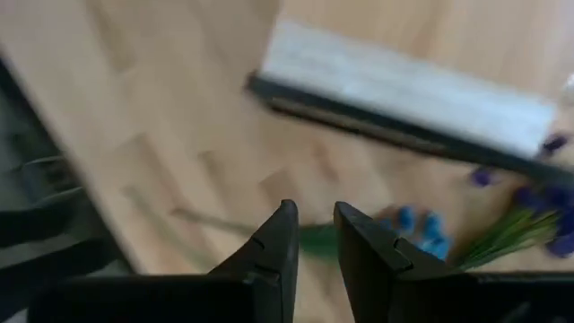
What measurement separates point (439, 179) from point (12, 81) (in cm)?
51.9

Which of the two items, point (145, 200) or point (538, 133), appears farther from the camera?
point (145, 200)

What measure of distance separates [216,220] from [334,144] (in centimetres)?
16.9

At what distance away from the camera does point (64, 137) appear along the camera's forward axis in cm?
34.3

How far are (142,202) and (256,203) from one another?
0.139m

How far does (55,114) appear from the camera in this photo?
13.40 inches

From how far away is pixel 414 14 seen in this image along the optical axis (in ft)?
0.616

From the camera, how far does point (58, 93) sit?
33.8cm

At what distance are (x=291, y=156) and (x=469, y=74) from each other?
0.201m

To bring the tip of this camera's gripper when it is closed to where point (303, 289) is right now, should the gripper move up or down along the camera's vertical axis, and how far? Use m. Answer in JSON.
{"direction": "down", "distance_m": 0.139}

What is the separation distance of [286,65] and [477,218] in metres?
0.308

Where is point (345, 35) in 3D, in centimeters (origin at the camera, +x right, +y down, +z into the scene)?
(3.5, -8.3, 18.9)

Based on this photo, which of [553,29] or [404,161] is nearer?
[553,29]

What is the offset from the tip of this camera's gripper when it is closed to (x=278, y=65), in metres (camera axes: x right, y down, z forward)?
(-0.020, -0.082, 0.082)

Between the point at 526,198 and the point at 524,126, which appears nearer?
the point at 524,126

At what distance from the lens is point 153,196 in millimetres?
350

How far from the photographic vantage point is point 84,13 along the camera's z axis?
12.96 inches

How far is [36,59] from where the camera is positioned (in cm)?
33.4

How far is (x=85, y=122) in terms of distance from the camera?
0.341 metres

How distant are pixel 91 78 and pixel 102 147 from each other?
0.267 ft

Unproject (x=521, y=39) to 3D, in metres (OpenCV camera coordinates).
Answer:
(0.151, -0.081, 0.189)

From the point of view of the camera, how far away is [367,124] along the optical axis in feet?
0.551

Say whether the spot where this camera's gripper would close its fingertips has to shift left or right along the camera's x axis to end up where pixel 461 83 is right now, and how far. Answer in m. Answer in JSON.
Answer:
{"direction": "right", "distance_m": 0.102}

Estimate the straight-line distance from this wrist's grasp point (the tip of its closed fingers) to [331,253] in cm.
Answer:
22.9

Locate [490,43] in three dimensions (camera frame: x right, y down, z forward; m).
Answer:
(0.130, -0.079, 0.190)
